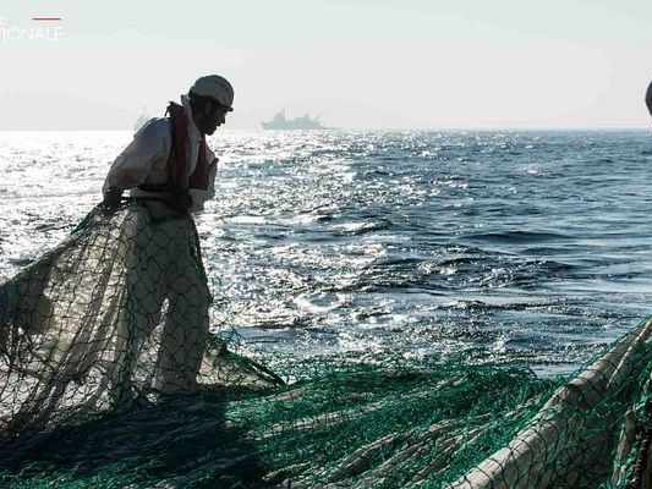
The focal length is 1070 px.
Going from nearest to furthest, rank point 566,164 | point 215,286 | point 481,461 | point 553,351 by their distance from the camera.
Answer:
point 481,461 → point 553,351 → point 215,286 → point 566,164

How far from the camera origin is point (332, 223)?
2261 cm

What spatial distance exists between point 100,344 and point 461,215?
19.2 meters

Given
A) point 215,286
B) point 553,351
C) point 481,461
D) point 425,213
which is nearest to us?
point 481,461

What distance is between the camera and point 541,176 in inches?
1648

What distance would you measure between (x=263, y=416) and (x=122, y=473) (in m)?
0.88

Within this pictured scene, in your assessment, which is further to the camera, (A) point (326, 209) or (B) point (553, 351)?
(A) point (326, 209)

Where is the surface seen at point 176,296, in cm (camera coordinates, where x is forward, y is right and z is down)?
(608, -85, 30)

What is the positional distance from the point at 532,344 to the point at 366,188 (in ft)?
82.5

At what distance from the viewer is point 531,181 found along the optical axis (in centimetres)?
3846

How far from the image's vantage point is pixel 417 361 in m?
6.49

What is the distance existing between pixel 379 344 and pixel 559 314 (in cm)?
243

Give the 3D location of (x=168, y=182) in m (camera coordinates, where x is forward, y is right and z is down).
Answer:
(6.03, -0.89, -0.35)

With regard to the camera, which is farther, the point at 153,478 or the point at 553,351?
the point at 553,351

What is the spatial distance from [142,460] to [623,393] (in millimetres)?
2208

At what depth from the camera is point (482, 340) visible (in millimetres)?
9755

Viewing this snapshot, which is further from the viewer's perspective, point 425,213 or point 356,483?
point 425,213

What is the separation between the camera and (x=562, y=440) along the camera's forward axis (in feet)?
12.9

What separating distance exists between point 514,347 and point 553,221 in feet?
44.6

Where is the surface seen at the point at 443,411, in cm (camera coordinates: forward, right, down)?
(521, 57, 82)

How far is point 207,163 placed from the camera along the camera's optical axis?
6.30 meters

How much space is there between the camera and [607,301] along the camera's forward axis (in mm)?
11870

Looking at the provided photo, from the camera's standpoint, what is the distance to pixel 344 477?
4465 mm
